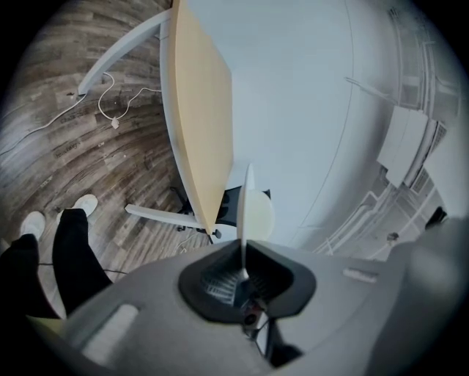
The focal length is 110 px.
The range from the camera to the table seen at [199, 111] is 0.38 m.
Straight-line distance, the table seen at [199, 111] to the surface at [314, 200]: 2.21 m.
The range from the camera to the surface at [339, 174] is 1.42 m.
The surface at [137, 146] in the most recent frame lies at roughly 0.76 m from the camera.
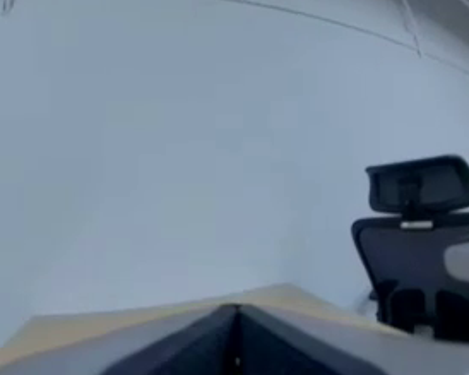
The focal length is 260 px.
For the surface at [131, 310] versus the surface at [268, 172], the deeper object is the surface at [268, 172].
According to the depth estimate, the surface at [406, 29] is 1.84 m from the camera.
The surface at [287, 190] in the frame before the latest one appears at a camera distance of 1.69 m.
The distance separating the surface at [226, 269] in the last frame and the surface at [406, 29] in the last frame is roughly 2.46 m.
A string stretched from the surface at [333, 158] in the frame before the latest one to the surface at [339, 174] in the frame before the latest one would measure 0.37 m.
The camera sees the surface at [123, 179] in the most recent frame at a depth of 0.90 m.
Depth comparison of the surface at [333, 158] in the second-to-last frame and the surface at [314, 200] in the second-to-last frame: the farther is the surface at [314, 200] in the second-to-last frame.
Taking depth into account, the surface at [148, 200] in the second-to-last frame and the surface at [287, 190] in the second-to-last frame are 1.87 m apart.
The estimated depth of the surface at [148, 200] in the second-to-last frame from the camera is 0.94 m.
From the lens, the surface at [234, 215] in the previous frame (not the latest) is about 1.14 m away.
